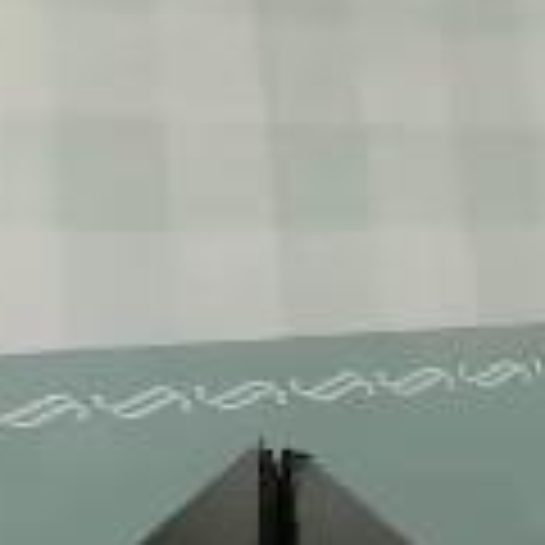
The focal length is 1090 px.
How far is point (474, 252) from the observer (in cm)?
41.6

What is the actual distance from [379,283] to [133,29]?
0.407 feet

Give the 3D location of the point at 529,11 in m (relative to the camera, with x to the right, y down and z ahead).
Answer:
(0.105, -0.107, 0.450)

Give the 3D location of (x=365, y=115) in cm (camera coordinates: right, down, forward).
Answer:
(3.5, -5.8, 40.8)

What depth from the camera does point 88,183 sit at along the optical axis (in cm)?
36.1

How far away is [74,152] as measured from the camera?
36.1 centimetres

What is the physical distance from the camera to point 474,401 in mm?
403

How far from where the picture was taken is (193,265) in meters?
0.37

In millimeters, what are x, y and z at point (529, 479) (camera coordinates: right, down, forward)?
(97, 78, 406)

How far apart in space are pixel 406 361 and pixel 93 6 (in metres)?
0.17

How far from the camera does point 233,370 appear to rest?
0.37 meters

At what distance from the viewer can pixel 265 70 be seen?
0.40 metres

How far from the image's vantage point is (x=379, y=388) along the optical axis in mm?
388

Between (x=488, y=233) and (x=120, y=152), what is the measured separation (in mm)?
146

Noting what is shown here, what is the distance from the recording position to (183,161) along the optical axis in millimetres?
376

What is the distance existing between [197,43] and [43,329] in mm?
116
